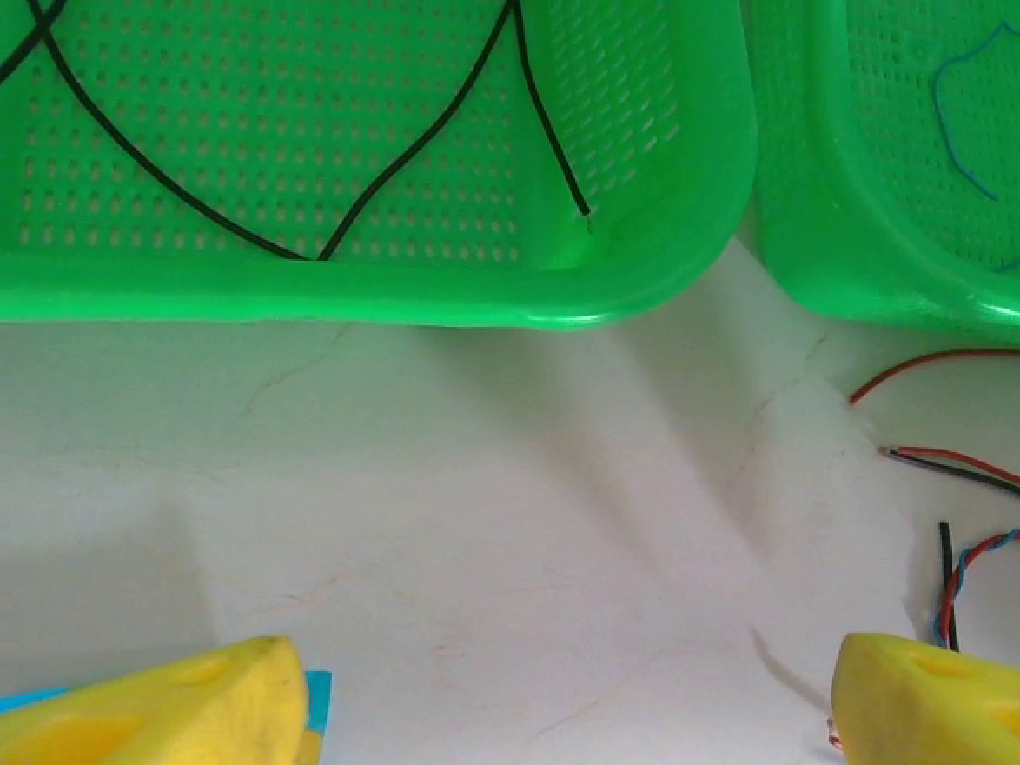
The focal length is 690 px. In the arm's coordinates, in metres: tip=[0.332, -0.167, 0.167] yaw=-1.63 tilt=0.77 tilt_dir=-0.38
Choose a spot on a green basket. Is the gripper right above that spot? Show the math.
Green basket: pixel (271, 105)
Going straight down, the gripper lands at: (441, 633)
Gap right in the image ≈ -0.072 m
Gap up in the image ≈ 0.190 m
Image right, in the arm's axes = (cos(yaw), sin(yaw)) = (cos(-1.63), sin(-1.63)) = (-0.059, -0.998)
Image up, in the arm's axes = (-sin(yaw), cos(yaw)) = (0.998, -0.059)
Move = gap right * image right + gap up * image up = -0.072 * (-0.059, -0.998) + 0.190 * (0.998, -0.059) = (0.194, 0.061) m
Goal = tip + move = (0.332, -0.167) + (0.194, 0.061) = (0.526, -0.106) m
Length of the move = sqrt(0.194^2 + 0.061^2) = 0.203 m
Lined up (within 0.02 m)? 0.203 >= 0.02, so no
